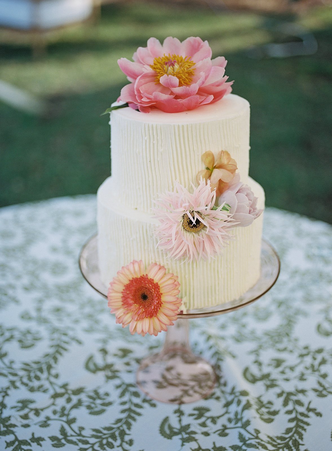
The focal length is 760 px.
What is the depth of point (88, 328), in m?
1.11
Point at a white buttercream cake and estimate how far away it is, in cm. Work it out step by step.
Position in the image: (157, 175)
Edge pixels: (162, 112), (193, 308)
Size in the image = sqrt((193 - 162)^2 + (308 - 112)^2) = 198 px
True size ≈ 23.2 cm
Depth = focal length * true size / size in the image = 760 * 23.2 / 198 = 89.1 cm
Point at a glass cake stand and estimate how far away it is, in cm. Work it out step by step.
Position in the image: (176, 348)
Edge pixels: (137, 370), (279, 270)
Size in the image = sqrt((279 - 137)^2 + (370 - 270)^2) = 174 px
True size ≈ 23.2 cm
Depth = focal length * true size / size in the image = 760 * 23.2 / 174 = 101.3 cm
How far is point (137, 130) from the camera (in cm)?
86.3
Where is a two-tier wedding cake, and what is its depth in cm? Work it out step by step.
Position in the image: (178, 189)
Edge pixels: (165, 329), (185, 40)
Size in the image = sqrt((185 - 165)^2 + (329 - 40)^2) = 290 px
True size ≈ 32.9 cm
Depth = focal length * true size / size in the image = 760 * 32.9 / 290 = 86.2 cm
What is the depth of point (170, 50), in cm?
89.3
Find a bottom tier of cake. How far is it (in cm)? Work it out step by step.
Position in the image: (192, 276)
Edge pixels: (98, 231), (259, 273)
Size in the image = sqrt((259 - 98)^2 + (273 - 231)^2) = 166 px
True size ≈ 19.8 cm
Depth = focal length * true size / size in the image = 760 * 19.8 / 166 = 90.7 cm
